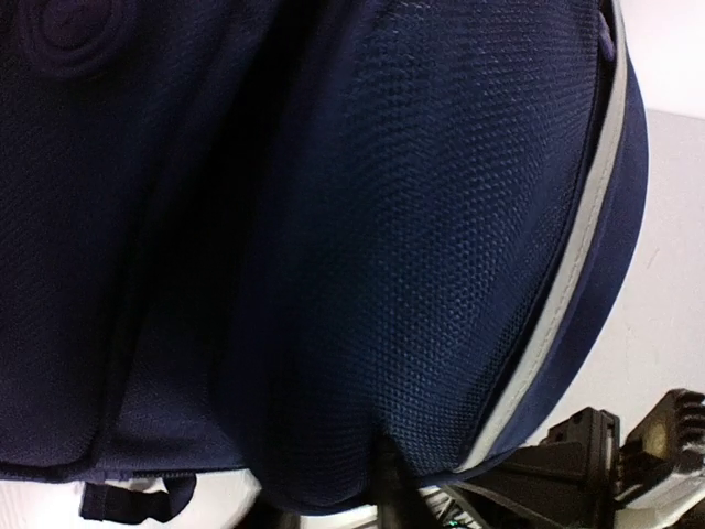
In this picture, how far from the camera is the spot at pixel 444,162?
7.8 cm
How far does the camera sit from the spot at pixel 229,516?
23.7 cm
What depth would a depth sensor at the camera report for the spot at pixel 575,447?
14.7 cm
